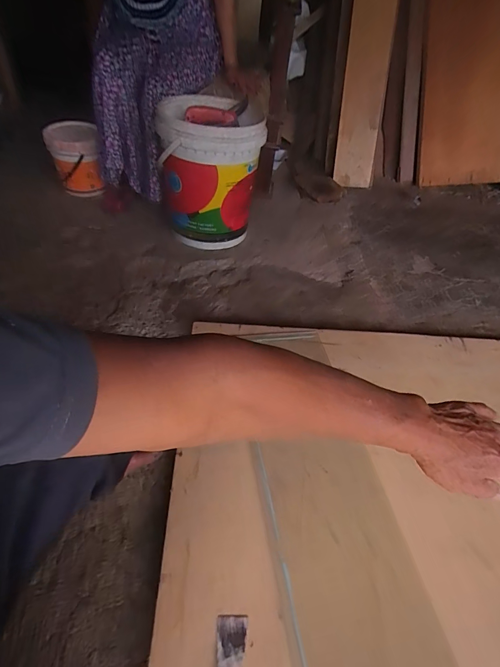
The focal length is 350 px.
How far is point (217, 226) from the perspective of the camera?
1080 mm

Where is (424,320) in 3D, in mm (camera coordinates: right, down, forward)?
(516, -39, 1043)

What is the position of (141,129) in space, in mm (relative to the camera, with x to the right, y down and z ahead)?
(-350, -656, 1133)

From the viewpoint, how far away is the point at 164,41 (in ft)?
3.406

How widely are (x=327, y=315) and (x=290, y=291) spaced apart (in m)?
0.133

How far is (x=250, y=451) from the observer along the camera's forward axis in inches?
24.57

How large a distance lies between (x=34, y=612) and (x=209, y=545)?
25.2 centimetres

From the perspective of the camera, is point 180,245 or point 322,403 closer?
point 322,403

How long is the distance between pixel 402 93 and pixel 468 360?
4.821 ft

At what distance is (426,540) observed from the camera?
586 millimetres

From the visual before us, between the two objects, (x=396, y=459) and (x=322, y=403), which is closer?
(x=322, y=403)

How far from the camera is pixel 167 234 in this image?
3.642 feet

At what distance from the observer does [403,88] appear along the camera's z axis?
1676 mm

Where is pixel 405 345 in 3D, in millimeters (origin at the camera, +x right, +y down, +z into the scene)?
(386, 29, 874)

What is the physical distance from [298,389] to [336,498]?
0.435 metres

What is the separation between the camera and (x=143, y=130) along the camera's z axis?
1134mm

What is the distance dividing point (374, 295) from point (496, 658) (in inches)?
32.67

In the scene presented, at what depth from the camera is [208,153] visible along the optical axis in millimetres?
922

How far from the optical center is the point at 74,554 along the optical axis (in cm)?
54.4

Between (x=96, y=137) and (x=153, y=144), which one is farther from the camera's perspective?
(x=96, y=137)

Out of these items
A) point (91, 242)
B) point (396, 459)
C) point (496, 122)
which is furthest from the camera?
point (496, 122)

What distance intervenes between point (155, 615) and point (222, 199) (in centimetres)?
94.1

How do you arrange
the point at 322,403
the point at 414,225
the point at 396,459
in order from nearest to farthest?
the point at 322,403 → the point at 396,459 → the point at 414,225
